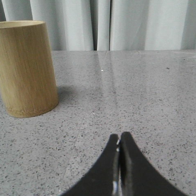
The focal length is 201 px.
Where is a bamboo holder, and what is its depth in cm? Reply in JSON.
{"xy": [23, 67], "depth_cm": 26.7}
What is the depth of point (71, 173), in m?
0.203
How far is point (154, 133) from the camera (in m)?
0.260
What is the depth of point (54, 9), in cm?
65.0
